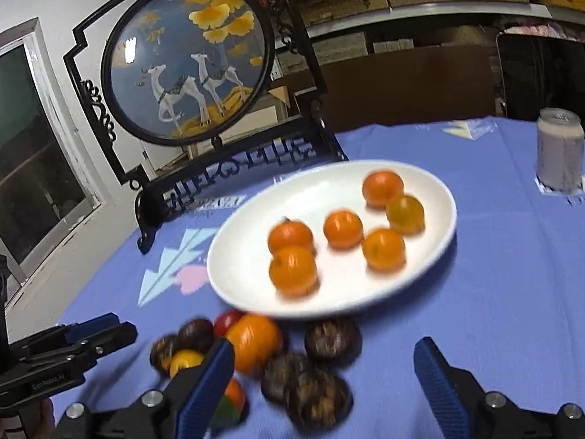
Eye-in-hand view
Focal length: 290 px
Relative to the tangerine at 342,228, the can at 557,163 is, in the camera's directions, 0.253 m to the right, 0.083 m up and 0.025 m back.
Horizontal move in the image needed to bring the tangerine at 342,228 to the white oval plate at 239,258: left.
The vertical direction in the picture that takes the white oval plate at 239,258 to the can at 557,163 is up.
